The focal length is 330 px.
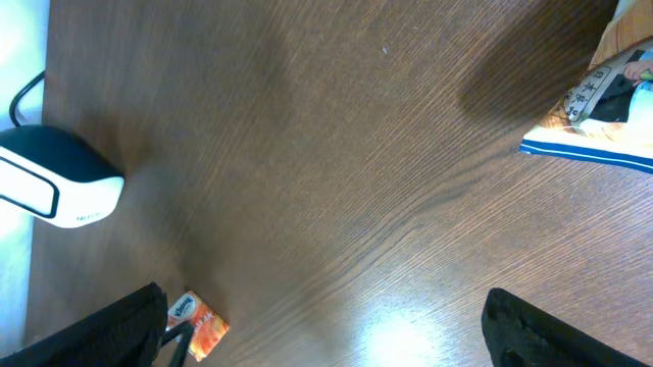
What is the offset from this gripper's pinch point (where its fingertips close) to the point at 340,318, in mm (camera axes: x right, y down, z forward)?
(19, 115, 269)

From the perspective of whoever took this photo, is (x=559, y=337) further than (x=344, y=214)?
No

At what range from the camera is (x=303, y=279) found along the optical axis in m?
0.360

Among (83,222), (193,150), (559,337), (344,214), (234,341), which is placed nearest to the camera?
(559,337)

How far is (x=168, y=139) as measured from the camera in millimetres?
354

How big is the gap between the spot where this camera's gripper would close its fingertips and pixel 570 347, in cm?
5.7

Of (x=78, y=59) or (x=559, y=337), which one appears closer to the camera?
(x=559, y=337)

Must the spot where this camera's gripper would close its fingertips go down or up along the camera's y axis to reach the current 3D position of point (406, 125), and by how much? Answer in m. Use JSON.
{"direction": "up", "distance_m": 0.078}

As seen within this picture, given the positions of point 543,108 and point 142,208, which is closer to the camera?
point 543,108

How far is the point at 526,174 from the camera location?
0.231 metres

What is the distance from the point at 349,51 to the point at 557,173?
168 mm

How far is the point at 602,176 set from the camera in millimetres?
214

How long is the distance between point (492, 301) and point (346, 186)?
0.670ft

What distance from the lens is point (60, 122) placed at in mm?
417

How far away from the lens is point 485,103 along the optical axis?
0.731ft

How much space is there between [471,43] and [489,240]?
14.9cm

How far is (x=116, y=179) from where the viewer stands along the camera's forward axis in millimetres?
400

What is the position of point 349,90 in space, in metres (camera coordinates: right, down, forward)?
(0.020, -0.071, 0.255)

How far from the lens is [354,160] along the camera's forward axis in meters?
0.278

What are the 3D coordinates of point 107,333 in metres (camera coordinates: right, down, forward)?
(-0.046, 0.032, 0.070)

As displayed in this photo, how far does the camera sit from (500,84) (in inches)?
8.46

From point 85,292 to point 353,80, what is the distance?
638mm

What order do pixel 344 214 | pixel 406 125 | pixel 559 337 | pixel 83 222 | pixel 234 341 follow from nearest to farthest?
1. pixel 559 337
2. pixel 406 125
3. pixel 344 214
4. pixel 83 222
5. pixel 234 341

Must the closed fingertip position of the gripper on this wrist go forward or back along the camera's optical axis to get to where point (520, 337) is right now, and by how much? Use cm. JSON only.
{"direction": "back", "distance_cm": 1.8}

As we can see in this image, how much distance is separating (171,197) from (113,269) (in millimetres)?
235

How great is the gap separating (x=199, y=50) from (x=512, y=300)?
0.302m

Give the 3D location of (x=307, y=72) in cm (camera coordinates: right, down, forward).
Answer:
(-1.3, -8.7, 26.3)
